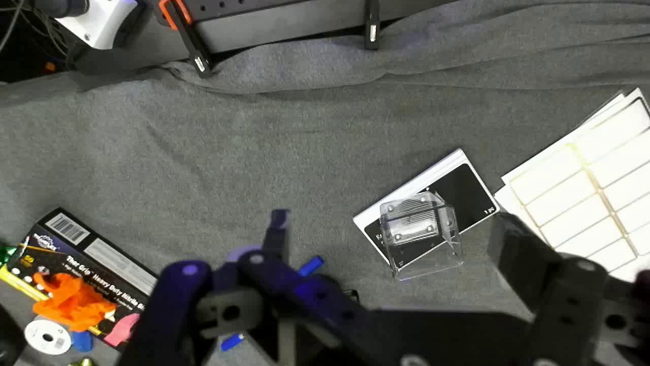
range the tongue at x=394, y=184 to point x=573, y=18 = No tongue visible
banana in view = No
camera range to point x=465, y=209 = 58.2 cm
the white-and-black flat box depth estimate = 57.2 cm
